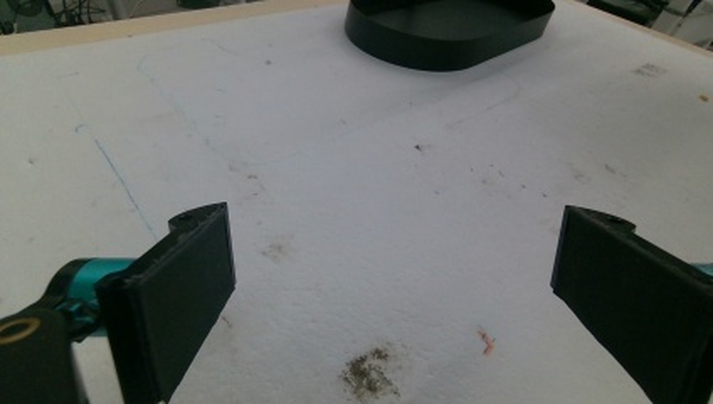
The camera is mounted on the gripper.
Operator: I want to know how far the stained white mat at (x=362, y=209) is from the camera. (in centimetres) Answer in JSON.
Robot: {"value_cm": 21.2}
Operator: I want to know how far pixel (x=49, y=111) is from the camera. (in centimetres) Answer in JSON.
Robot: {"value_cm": 23.5}
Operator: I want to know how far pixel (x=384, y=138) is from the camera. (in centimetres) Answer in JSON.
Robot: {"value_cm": 26.4}
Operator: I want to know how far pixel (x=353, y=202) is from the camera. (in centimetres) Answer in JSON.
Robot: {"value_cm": 21.4}
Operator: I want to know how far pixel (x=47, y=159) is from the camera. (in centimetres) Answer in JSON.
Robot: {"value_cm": 20.6}
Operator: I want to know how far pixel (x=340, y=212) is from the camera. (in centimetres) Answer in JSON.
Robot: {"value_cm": 20.7}
